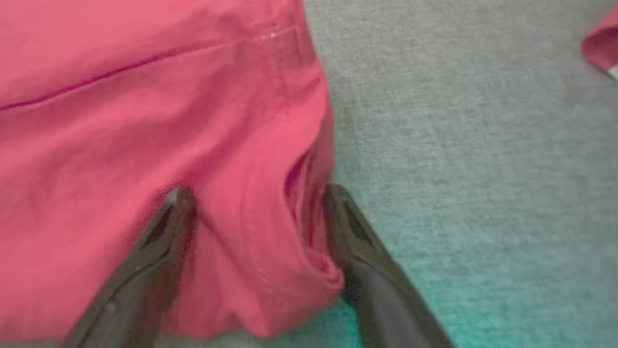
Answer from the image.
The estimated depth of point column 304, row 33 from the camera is 0.10 meters.
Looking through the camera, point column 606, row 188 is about 0.11 meters away.
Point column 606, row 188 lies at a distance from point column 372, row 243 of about 0.07 meters.
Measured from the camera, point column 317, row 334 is 0.09 meters away.
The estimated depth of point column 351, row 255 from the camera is 0.08 meters.
